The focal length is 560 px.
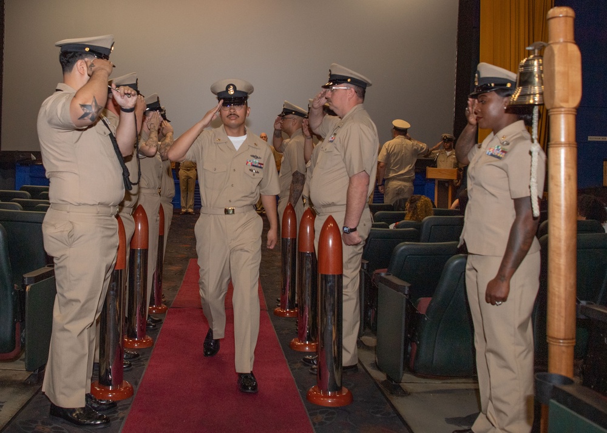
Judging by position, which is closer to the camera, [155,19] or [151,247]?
[151,247]

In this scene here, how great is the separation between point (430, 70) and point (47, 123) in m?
8.68

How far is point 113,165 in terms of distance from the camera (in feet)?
7.54

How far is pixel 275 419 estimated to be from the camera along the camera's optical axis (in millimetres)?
2371

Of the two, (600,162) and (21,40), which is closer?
(600,162)

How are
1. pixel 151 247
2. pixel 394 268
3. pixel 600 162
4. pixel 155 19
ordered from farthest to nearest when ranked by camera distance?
pixel 155 19 > pixel 600 162 > pixel 151 247 > pixel 394 268

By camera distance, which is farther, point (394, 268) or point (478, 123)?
point (394, 268)

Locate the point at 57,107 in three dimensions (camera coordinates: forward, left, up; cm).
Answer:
(205, 90, 40)

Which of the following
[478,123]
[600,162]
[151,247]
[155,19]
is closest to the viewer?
[478,123]

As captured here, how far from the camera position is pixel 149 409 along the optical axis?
2445 mm

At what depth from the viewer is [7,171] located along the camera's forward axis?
9195 millimetres

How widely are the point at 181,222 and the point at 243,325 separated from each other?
642cm

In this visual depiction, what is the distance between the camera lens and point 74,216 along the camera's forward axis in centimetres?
218

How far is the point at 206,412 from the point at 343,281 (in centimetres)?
92

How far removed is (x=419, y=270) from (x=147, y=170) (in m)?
2.04

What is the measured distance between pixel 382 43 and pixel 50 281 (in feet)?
27.2

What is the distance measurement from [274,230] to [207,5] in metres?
7.56

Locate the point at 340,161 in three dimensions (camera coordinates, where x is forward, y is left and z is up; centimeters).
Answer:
(289, -19, 28)

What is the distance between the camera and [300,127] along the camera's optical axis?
550cm

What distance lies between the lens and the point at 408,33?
9812 mm

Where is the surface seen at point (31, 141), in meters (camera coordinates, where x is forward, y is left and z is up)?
(9.73, 4.74, 1.31)

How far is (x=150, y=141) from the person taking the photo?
3373mm

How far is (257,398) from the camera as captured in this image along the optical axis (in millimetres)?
2617
